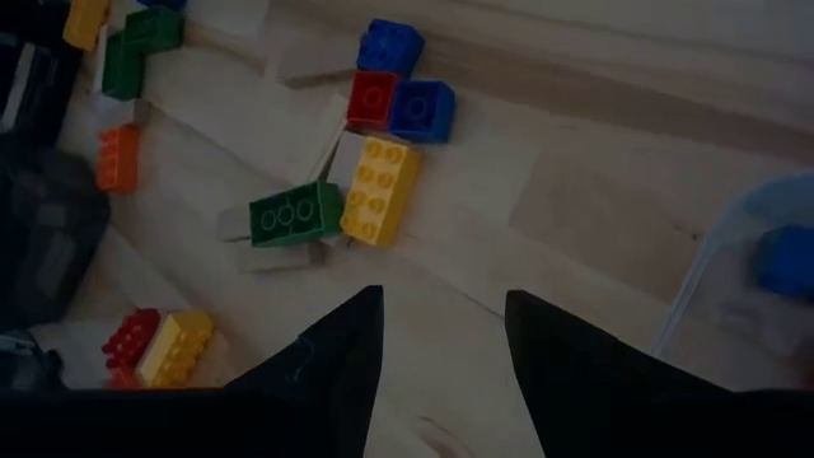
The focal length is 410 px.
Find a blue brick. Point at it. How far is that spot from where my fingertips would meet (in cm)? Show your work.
Where the fingertips would meet: pixel (450, 301), depth ≈ 10.9 cm
Blue brick: pixel (422, 111), depth ≈ 24.4 cm
Forward = object depth − fingertip depth = 24.4 − 10.9 = 13.5 cm
Right of the fingertips ≈ -0.3 cm
Down from the fingertips ≈ -8.9 cm
Straight-line distance = √(forward² + right² + down²) = √(13.5² + (-0.3)² + (-8.9)²) = 16.2 cm
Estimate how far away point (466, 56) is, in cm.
25.6
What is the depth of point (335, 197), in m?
0.266
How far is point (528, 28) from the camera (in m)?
0.238
